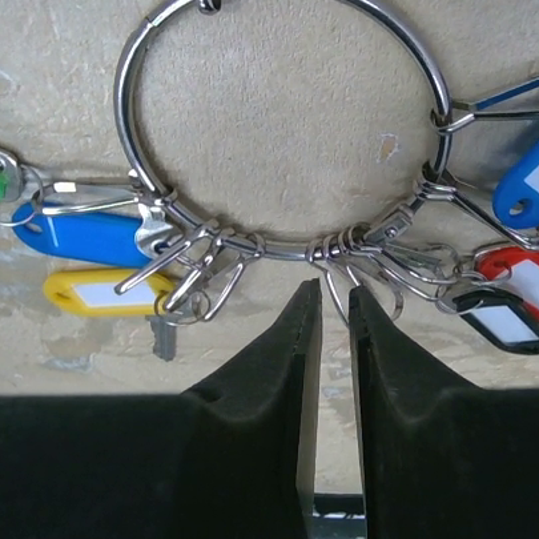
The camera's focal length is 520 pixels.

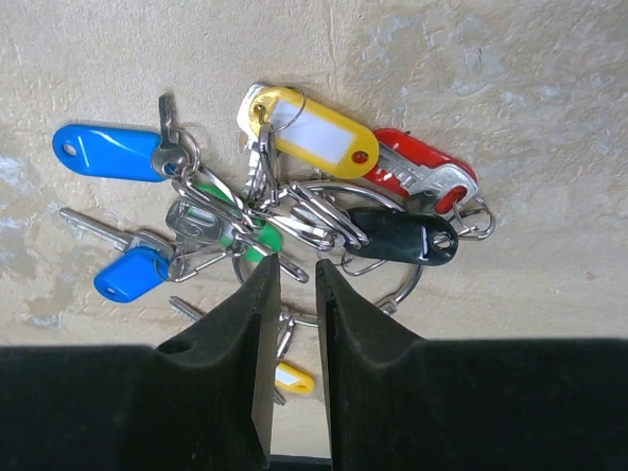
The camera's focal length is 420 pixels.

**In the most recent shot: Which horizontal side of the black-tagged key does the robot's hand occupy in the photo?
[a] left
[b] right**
a

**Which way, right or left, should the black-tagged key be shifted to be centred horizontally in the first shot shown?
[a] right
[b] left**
b

